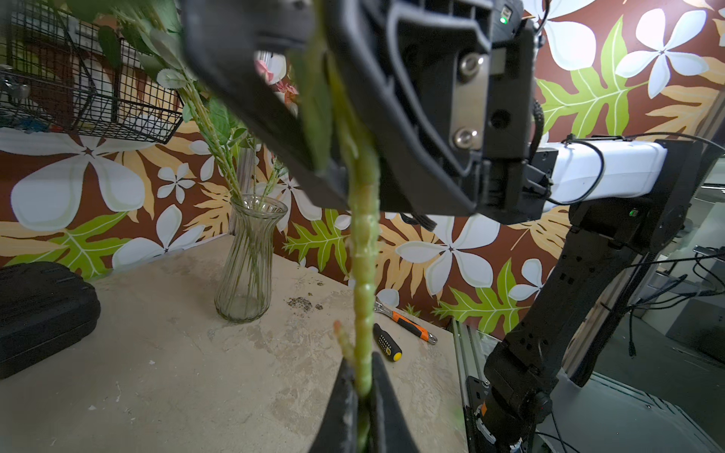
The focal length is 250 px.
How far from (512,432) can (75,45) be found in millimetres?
835

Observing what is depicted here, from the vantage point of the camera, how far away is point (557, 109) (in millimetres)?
558

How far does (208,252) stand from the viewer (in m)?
0.669

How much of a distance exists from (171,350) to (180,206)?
375mm

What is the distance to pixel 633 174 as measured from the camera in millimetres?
261

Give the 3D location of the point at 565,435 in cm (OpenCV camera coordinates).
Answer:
(37.8, 36.7, 46.8)

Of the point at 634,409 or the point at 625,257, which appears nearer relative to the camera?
the point at 625,257

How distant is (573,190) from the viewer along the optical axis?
9.25 inches

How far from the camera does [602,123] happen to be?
1.774ft

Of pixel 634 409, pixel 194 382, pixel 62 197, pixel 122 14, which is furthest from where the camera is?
pixel 634 409

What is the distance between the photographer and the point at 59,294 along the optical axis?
13.40 inches

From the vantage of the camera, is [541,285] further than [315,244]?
No

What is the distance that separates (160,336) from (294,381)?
0.741 feet

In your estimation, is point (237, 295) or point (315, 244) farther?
point (315, 244)

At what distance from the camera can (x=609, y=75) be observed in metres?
0.522

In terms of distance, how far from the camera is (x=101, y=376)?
1.083ft

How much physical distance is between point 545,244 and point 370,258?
70.8 centimetres

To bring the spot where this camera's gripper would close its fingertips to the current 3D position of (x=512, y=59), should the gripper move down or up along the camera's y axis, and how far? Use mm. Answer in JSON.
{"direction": "up", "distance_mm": 110}

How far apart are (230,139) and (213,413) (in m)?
0.354

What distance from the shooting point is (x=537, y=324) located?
366 mm

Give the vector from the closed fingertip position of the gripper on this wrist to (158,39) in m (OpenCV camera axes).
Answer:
(-0.195, -0.216, 0.147)

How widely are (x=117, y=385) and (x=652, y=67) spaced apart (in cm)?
103.3

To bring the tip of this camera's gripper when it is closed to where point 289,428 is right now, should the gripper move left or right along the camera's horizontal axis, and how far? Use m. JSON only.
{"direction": "left", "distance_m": 0.097}

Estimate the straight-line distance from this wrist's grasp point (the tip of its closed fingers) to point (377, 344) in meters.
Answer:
0.479

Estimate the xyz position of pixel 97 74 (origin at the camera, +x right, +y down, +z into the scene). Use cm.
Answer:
(-43.2, -22.9, 41.4)

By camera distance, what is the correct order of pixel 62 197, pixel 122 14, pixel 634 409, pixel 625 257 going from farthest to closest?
pixel 634 409, pixel 62 197, pixel 625 257, pixel 122 14

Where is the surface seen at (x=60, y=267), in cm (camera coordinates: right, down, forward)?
(-46.0, 6.2, 38.7)
